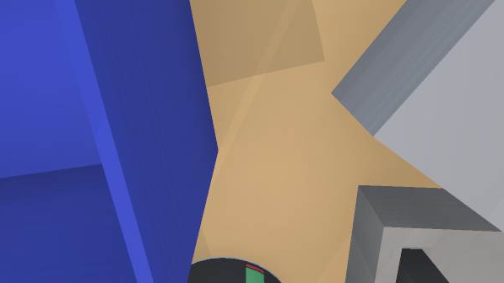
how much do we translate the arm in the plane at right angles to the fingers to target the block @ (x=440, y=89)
right 43 mm and up 71 mm
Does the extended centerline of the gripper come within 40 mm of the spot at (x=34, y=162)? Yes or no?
no
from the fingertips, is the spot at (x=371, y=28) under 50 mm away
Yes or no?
no
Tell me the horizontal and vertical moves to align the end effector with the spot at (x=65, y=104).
left 56 mm and up 57 mm
